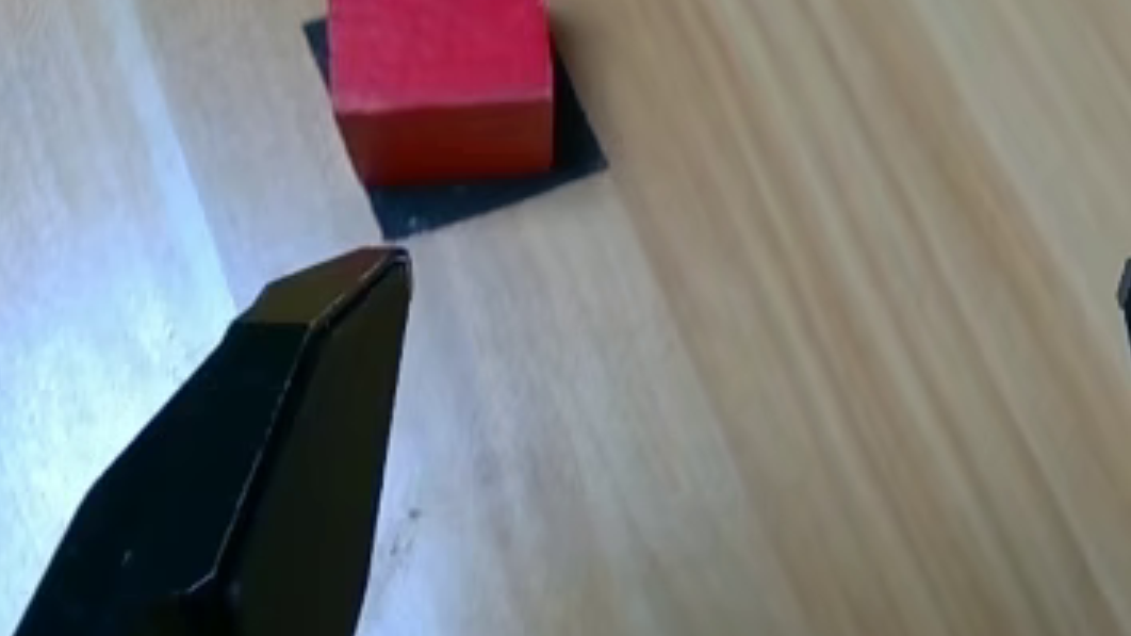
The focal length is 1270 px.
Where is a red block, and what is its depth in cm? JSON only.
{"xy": [436, 46], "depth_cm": 22.9}
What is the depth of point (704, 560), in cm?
24.4
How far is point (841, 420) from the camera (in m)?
0.26
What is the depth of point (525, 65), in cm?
23.0
